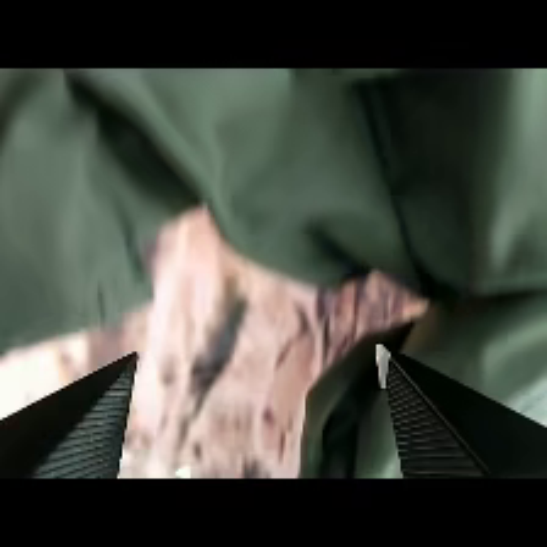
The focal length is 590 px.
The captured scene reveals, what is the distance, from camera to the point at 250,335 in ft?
0.926

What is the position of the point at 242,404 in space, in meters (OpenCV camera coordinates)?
(-0.006, 0.060, 0.289)

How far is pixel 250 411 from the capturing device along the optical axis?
29.3 cm

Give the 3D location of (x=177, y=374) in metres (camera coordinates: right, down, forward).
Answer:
(-0.035, 0.041, 0.261)

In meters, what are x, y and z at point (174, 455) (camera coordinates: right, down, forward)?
(-0.037, 0.079, 0.269)

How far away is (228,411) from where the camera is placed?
11.20 inches

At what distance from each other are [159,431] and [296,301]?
9.2 cm

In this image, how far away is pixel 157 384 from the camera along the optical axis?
25.5 cm

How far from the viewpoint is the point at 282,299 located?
0.288 m

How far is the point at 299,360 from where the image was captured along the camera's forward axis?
12.09 inches

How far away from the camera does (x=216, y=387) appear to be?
27.6 cm

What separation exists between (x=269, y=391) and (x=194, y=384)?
0.157 ft

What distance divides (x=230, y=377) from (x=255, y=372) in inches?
0.58

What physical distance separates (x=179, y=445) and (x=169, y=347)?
0.161 feet

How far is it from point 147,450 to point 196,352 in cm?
4.8

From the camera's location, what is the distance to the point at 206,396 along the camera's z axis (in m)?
0.274

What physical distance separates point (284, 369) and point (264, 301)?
0.138 ft

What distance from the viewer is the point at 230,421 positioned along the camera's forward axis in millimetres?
287
